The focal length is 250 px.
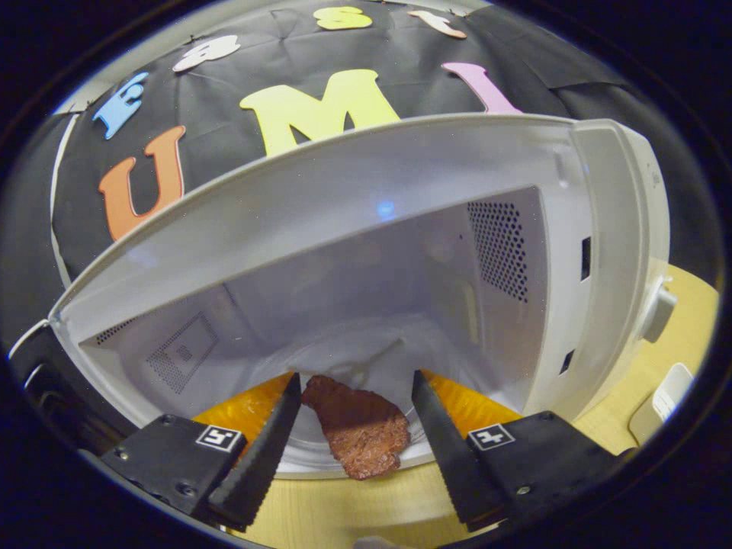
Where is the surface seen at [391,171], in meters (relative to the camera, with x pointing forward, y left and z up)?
(0.065, -0.008, 0.034)

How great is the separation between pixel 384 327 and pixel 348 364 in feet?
0.256

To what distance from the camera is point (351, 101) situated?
43.7 cm

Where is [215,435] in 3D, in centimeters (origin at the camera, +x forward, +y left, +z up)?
(5.5, 5.3, -6.6)

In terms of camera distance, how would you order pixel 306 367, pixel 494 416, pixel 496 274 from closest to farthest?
pixel 494 416
pixel 496 274
pixel 306 367

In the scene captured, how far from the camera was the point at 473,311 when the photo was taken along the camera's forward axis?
7.56 inches

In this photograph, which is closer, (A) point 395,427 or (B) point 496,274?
(B) point 496,274

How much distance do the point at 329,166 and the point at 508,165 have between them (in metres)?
0.063

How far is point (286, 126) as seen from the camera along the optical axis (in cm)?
43.2

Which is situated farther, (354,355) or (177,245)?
(354,355)

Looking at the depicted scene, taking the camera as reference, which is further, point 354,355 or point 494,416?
point 354,355

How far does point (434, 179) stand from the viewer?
67 mm

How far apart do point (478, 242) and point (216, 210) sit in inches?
6.10

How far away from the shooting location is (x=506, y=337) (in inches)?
5.78

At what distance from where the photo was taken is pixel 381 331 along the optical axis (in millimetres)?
317

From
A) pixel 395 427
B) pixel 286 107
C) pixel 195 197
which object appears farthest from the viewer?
pixel 286 107

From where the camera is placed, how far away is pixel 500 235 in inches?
4.97

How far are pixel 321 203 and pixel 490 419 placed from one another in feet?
0.382

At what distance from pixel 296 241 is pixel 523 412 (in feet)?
0.695

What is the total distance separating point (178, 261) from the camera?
0.209 ft

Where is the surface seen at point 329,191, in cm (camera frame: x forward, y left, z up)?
(6.5, 1.0, 2.7)

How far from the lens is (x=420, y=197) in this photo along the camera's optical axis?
6.9 cm

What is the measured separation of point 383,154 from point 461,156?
26 mm
